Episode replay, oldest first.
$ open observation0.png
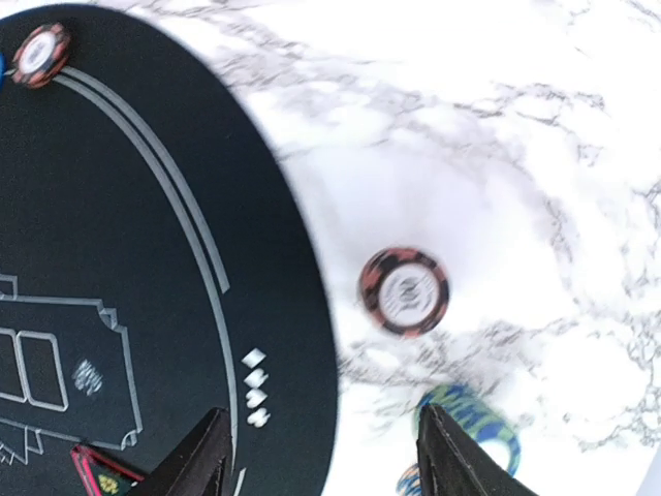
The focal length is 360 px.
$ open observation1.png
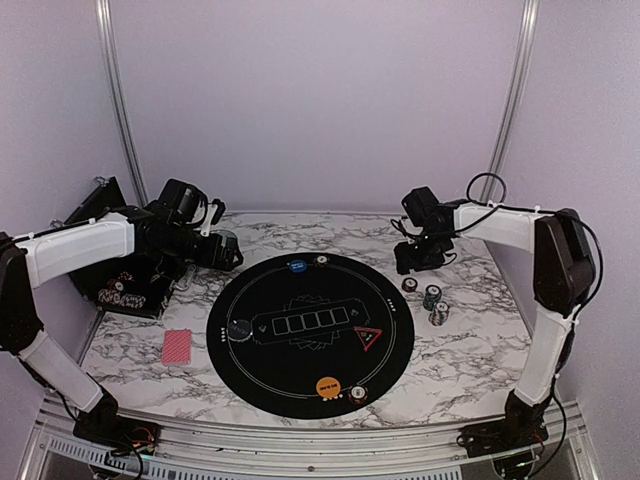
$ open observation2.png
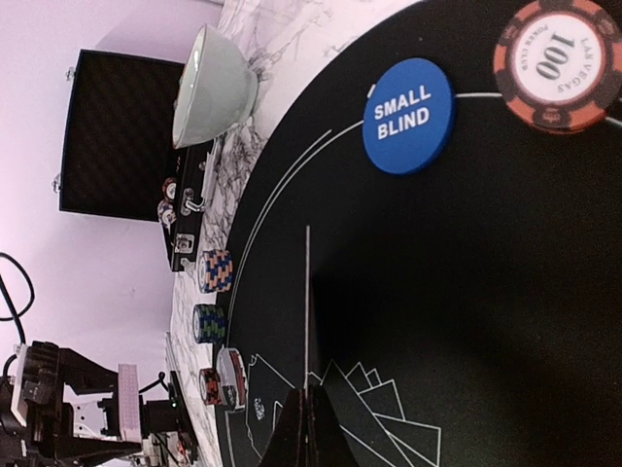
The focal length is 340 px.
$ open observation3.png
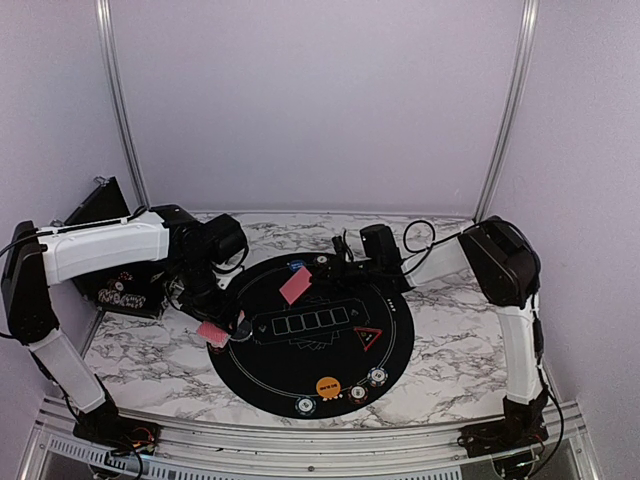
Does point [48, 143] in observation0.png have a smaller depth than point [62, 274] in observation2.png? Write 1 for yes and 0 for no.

1

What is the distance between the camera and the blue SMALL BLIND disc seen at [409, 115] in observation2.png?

0.120 meters

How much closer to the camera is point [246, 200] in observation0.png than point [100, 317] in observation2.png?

0.462 meters

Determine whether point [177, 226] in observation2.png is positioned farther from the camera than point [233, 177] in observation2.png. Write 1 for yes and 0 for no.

1

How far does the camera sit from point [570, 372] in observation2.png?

0.064 meters

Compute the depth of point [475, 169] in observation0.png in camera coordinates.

0.171 meters

